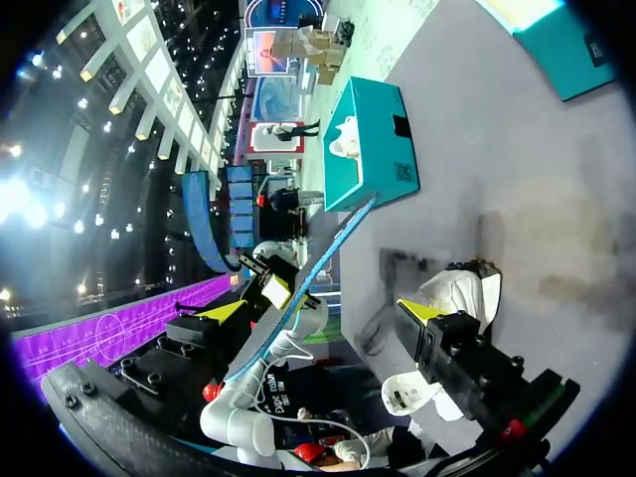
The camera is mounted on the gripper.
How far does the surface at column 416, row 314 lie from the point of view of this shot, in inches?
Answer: around 3.4 in
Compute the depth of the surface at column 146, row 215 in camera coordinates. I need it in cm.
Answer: around 489.7 cm
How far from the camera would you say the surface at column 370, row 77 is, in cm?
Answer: around 221.2 cm
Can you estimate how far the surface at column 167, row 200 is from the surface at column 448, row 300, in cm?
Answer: around 786.1 cm
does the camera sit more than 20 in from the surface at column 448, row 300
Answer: nope
